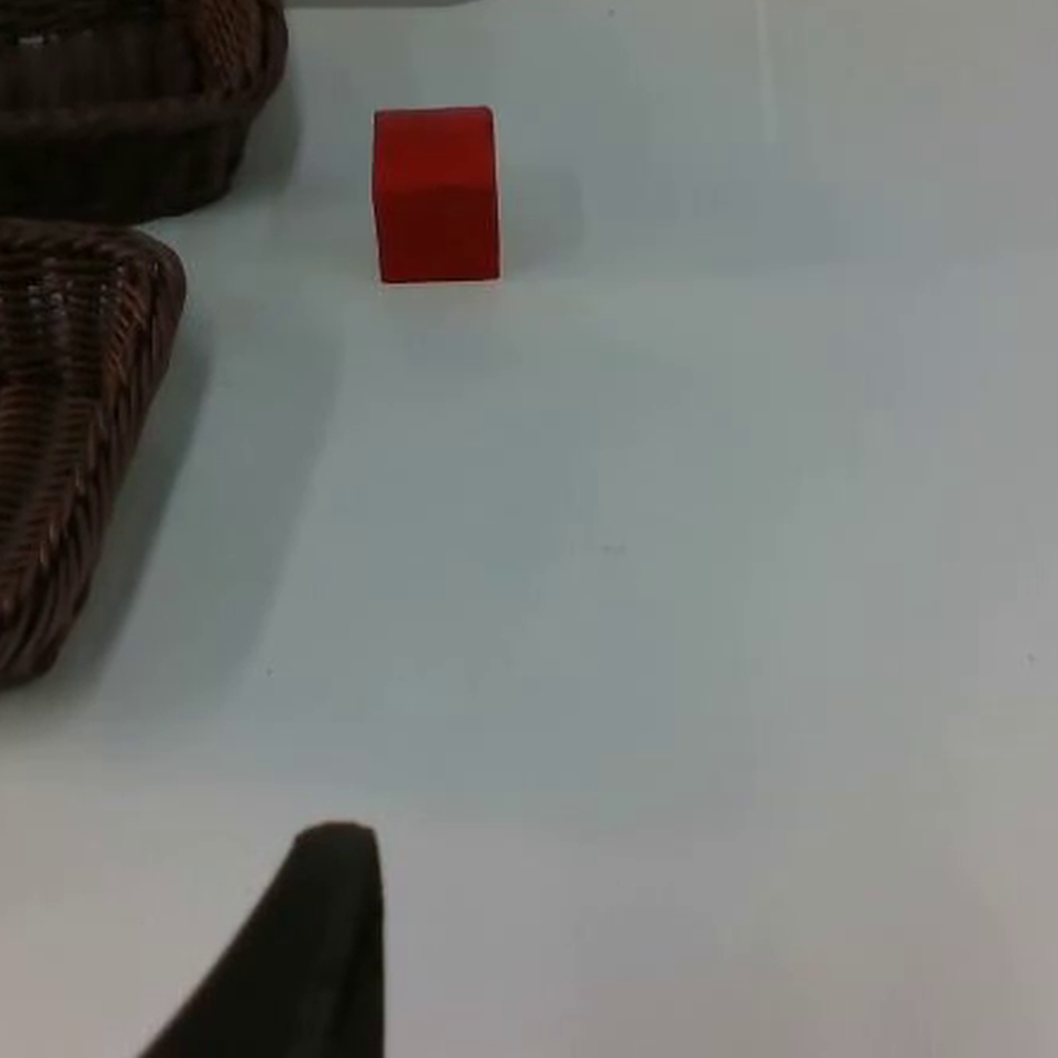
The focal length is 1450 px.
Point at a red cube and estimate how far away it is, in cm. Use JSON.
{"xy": [439, 194], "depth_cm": 55.6}
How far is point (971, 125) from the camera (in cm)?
63.7
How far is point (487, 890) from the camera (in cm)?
42.0
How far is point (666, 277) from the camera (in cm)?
58.6
